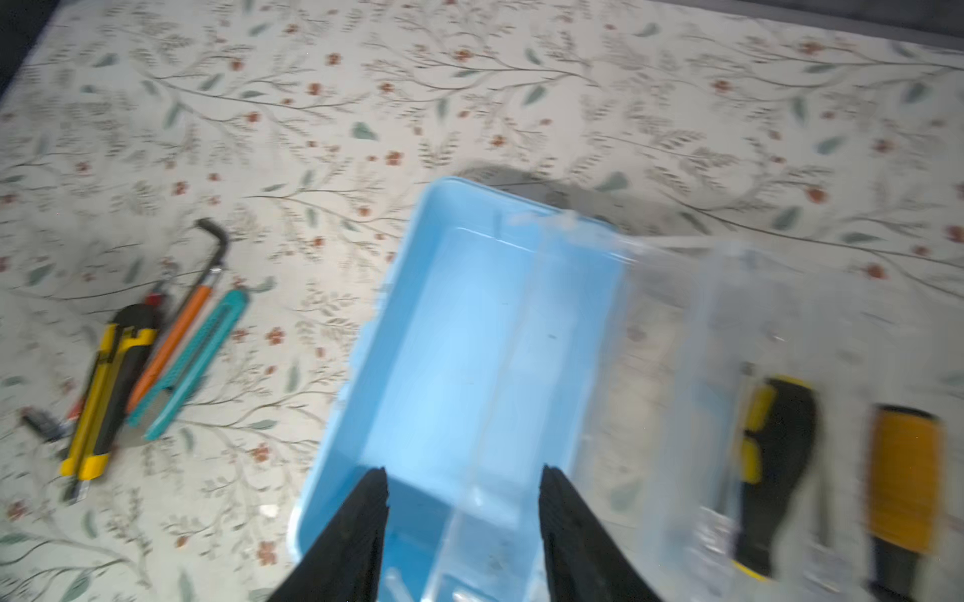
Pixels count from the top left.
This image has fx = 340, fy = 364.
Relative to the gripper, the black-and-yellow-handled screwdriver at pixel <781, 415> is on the right.
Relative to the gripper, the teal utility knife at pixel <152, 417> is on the left.
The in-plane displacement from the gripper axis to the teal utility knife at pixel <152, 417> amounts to 0.276 m left and 0.140 m down.
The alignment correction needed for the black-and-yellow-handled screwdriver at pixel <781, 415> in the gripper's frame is 0.144 m right and 0.027 m down.
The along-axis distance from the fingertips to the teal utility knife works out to 0.163 m.
